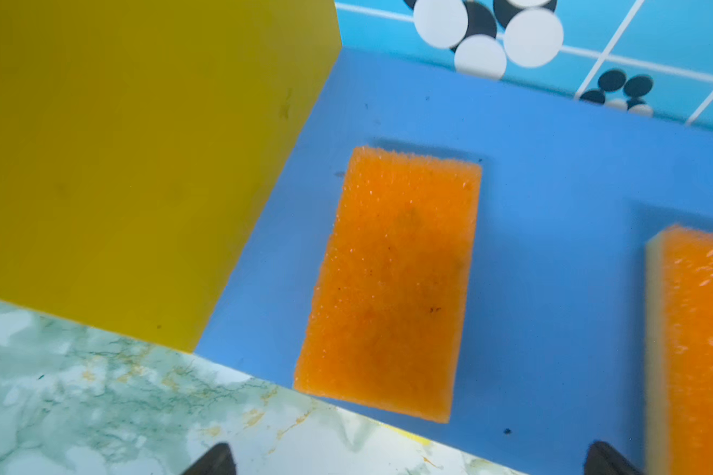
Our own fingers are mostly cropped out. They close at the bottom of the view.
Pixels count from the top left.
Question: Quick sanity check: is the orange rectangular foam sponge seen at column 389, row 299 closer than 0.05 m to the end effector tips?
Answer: no

